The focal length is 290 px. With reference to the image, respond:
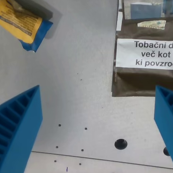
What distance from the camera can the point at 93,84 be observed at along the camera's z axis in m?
0.363

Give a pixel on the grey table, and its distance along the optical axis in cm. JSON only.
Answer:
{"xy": [84, 67], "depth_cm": 35.3}

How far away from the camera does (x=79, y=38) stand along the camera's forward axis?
0.339 m

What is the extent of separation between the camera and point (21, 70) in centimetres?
35.8

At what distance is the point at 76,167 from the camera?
417 millimetres

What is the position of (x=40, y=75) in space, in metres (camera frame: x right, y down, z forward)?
(-0.058, -0.014, 0.360)

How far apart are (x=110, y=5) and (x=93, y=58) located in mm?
66

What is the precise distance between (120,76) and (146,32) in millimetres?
61

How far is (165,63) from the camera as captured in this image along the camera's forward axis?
1.126 ft

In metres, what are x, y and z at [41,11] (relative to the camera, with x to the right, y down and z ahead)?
(-0.051, -0.085, 0.328)

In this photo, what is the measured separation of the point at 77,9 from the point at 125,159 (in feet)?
0.717

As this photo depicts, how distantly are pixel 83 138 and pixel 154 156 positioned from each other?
0.105m

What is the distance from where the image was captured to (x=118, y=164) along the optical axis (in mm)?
412

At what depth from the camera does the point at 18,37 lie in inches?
12.36

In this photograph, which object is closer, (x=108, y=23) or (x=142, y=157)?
(x=108, y=23)

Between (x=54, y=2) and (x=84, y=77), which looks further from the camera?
(x=84, y=77)

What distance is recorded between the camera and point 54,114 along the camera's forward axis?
0.383 metres

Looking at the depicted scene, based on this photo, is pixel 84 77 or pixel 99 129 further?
pixel 99 129
